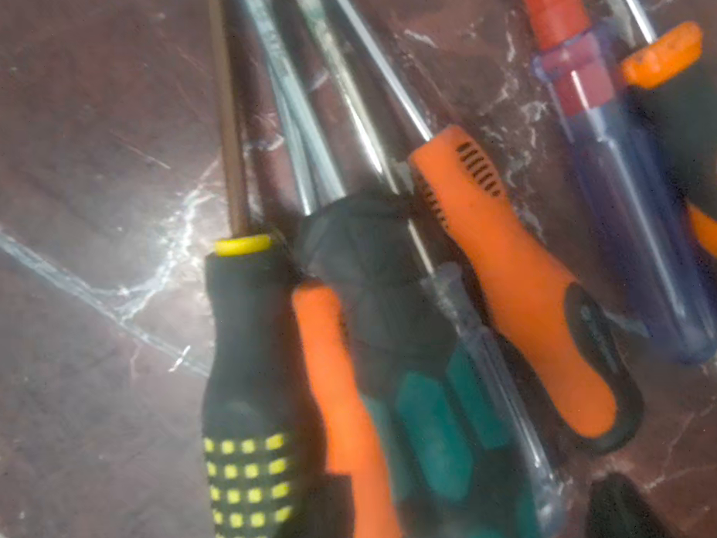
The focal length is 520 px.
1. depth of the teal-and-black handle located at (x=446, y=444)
10.9 cm
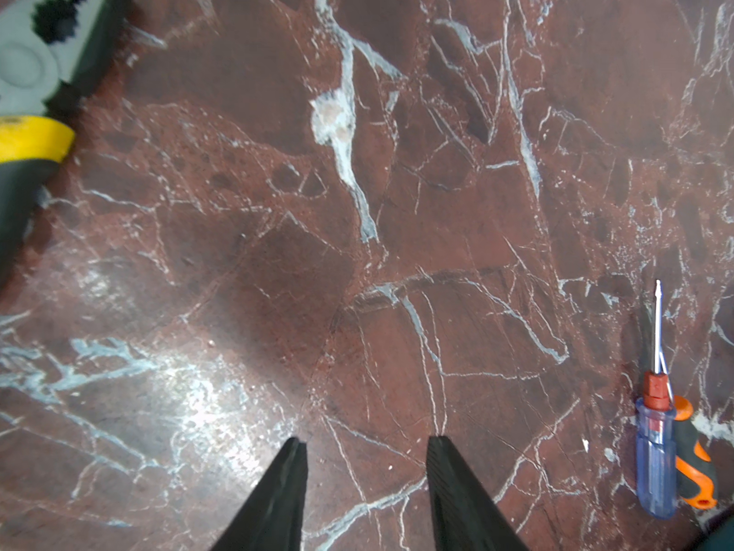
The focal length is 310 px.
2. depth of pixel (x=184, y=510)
13.9 cm
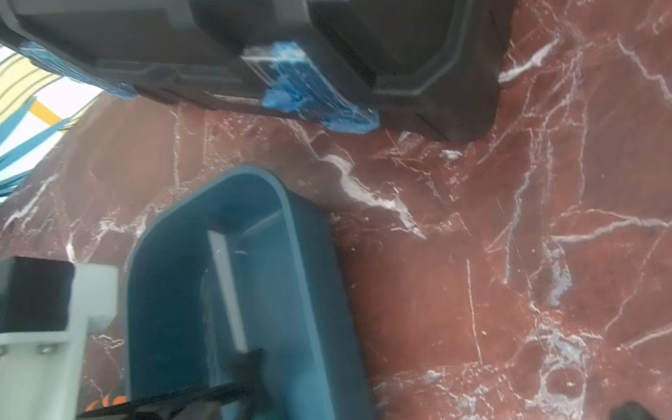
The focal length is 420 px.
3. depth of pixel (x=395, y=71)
18.7 cm
